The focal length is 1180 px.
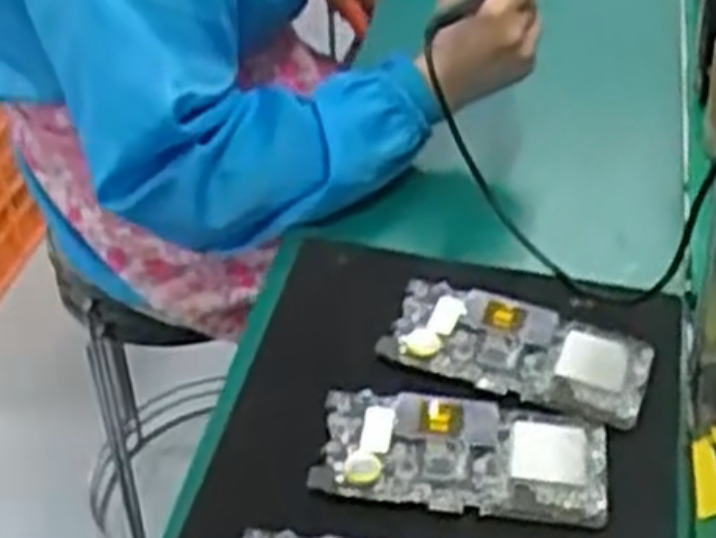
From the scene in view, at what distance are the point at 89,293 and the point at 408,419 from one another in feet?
1.943

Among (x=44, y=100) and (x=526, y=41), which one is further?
(x=44, y=100)

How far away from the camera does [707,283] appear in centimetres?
63.8

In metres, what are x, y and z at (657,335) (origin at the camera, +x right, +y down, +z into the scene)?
(0.174, 0.039, 0.677)

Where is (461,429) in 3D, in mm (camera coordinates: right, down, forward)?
(56, 86, 636)

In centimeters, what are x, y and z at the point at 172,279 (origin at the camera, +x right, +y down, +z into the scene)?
(-15.9, 0.8, 103.7)

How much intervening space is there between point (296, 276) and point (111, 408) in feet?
2.697

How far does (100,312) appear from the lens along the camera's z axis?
3.865ft

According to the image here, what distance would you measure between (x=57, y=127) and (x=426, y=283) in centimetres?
40.4

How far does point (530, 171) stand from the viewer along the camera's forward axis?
85.3cm

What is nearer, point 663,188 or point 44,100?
point 663,188

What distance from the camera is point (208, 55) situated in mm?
826

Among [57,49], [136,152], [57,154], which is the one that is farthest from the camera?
[57,154]

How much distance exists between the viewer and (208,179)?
823mm

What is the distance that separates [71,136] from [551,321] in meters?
0.468

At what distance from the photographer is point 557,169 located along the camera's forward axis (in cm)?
85.8

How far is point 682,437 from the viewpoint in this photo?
650 mm

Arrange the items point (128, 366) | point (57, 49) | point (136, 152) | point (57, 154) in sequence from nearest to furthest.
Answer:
1. point (136, 152)
2. point (57, 49)
3. point (57, 154)
4. point (128, 366)

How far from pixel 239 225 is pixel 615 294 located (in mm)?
295

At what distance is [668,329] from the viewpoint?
67.8 centimetres

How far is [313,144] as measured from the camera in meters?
0.818
